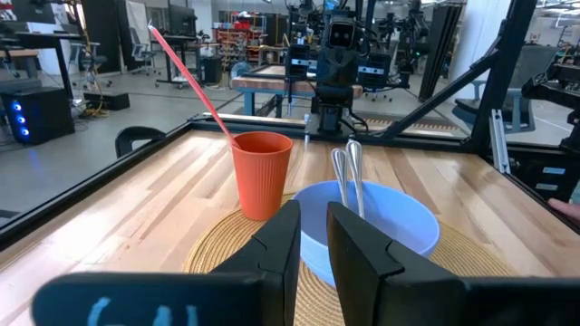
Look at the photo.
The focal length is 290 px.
Does the TCP fall short of the red ribbed cup after 600 mm along its heading? Answer yes or no. -> no
teleop check: sideways distance from claw to the metal utensil near column 341, row 177? -> 53 mm to the right
In the direction the fingers point, how far is the metal utensil near column 341, row 177 ahead of the jaws? -> approximately 256 mm
I want to know the distance between the gripper fingertips and the bowl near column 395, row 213. -> approximately 275 mm
Need the left-right offset of the red ribbed cup wrt the fingertips. -> 45 mm to the left
